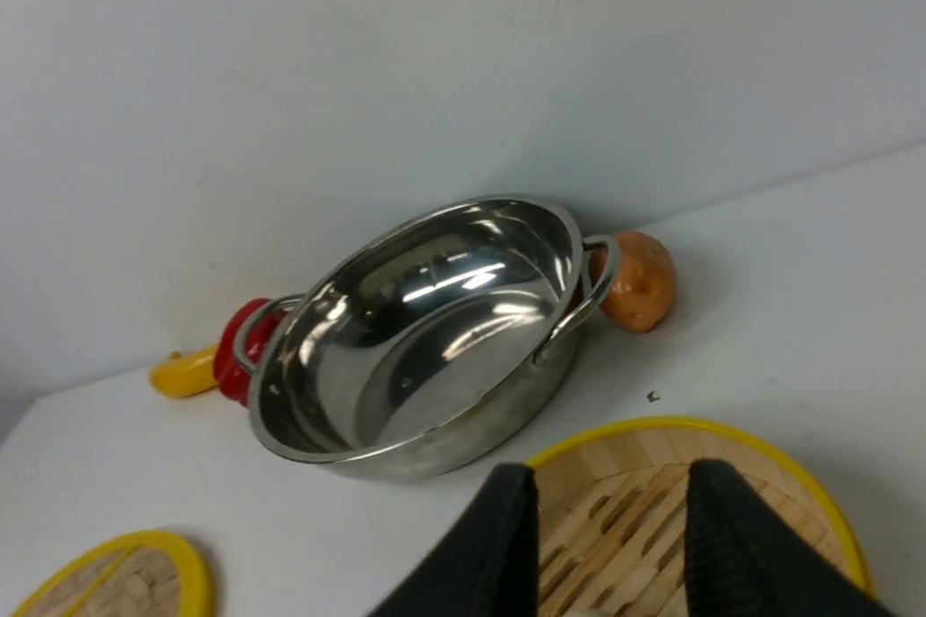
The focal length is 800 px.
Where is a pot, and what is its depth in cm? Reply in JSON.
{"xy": [420, 352], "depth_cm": 71.4}
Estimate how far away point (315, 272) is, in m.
0.821
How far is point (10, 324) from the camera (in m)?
0.936
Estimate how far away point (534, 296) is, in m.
0.688
